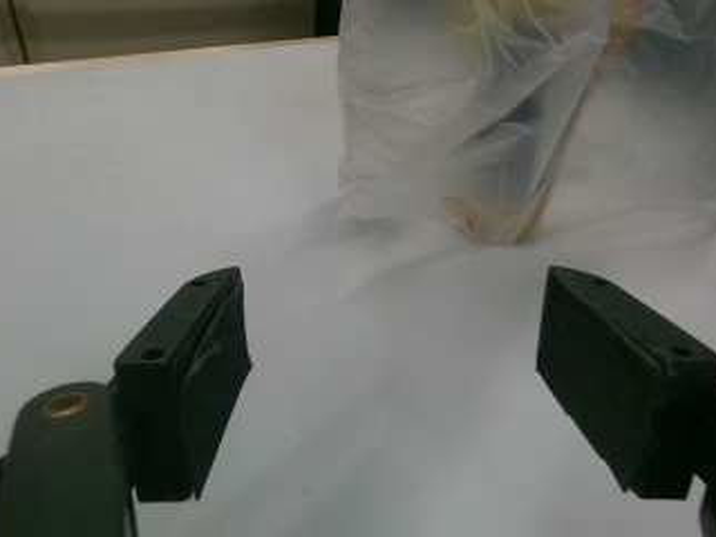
### Is the surface at [379, 347] more than 20 inches from where the picture was taken?
Options: No | Yes
No

### Is the surface at [466, 155] more than 20 inches from where the picture was taken?
Options: Yes | No
No

### Is the surface at [314, 432] more than 10 inches from where the picture was taken?
Options: No | Yes
No

### Is the surface at [399, 137] more than 20 inches from where the picture was taken?
Options: No | Yes
No

### Is the surface at [144, 356] more than 5.7 inches from where the picture was taken?
Options: Yes | No
No

### Is the surface at [705, 410] more than 1.8 inches from where the picture was taken?
Options: No | Yes
Yes

### If I'm looking through this camera, how far away is the surface at [513, 95]?
Options: 14 inches | 9 inches
9 inches

